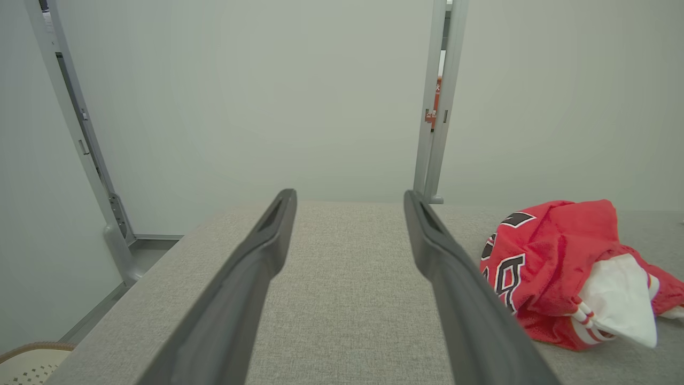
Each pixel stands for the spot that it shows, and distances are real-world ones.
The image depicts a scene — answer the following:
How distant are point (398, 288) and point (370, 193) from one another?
20.91 inches

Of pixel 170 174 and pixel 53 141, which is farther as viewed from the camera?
pixel 170 174

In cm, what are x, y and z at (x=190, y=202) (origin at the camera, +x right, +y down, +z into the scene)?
(-48.7, 5.8, 84.5)

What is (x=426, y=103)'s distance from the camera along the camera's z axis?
709 mm

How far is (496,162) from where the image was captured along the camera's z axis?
76.3 centimetres

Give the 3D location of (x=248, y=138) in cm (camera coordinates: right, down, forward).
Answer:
(-26.7, -13.4, 75.8)

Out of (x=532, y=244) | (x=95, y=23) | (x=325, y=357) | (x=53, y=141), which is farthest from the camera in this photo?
(x=95, y=23)

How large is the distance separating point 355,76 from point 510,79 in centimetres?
40.7

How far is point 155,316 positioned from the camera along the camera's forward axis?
27.5cm

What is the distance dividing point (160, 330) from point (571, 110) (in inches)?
38.88

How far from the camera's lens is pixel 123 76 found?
0.691 m

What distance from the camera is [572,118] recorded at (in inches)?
27.56

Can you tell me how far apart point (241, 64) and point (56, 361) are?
0.731 meters

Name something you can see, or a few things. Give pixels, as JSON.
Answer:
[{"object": "woven basket", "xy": [26, 363]}]

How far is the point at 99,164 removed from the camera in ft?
2.591

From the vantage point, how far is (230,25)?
64.5 centimetres

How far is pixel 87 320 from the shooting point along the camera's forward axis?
22.84 inches

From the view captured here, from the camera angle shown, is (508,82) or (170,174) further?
(170,174)
